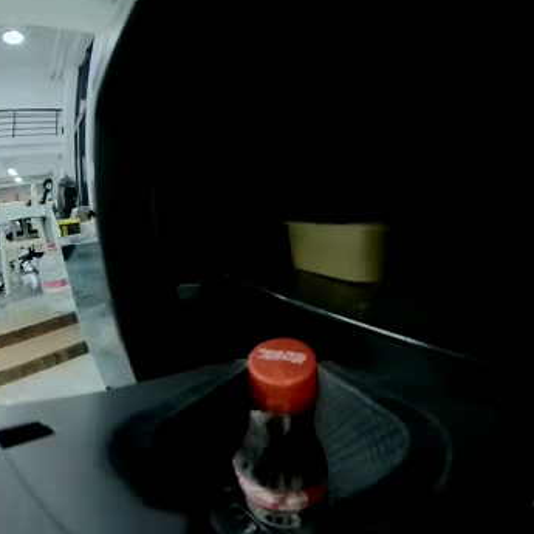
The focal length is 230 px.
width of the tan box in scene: 46 mm
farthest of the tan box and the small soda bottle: the tan box
